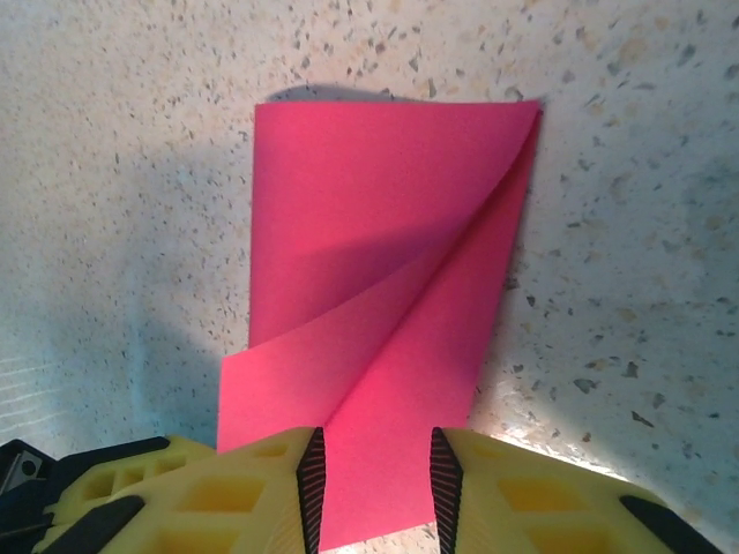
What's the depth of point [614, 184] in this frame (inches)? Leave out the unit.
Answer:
3.5
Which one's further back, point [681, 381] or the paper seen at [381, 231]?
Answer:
paper seen at [381, 231]
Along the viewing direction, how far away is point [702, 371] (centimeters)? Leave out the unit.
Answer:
8.3
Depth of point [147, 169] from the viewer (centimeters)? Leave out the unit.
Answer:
20.9
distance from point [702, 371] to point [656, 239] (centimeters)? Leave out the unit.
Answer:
2.6
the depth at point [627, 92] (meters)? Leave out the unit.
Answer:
0.086
